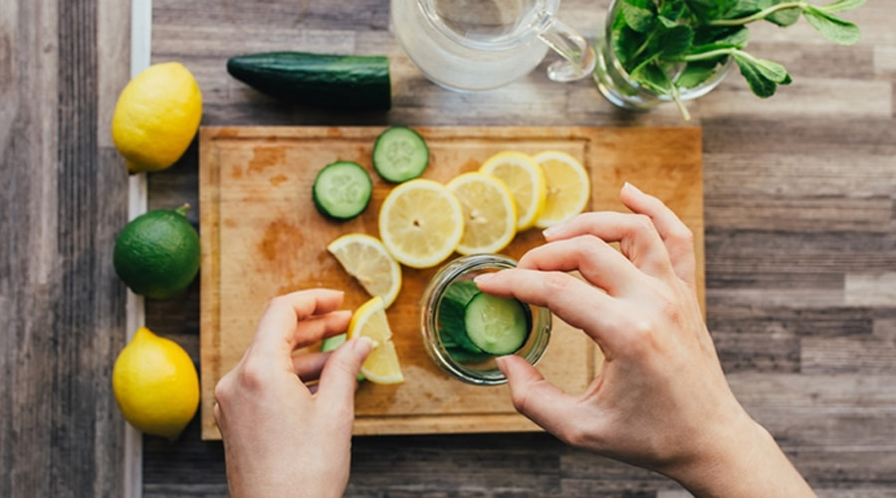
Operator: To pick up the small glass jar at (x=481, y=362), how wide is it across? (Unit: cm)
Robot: About 8.1 centimeters.
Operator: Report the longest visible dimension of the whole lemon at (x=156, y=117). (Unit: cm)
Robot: About 8.1 centimeters.
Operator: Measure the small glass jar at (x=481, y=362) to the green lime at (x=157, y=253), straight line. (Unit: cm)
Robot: About 22.4 centimeters.
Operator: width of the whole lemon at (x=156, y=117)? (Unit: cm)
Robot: About 5.7 centimeters.
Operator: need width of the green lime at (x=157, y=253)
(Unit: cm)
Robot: About 5.7 centimeters.
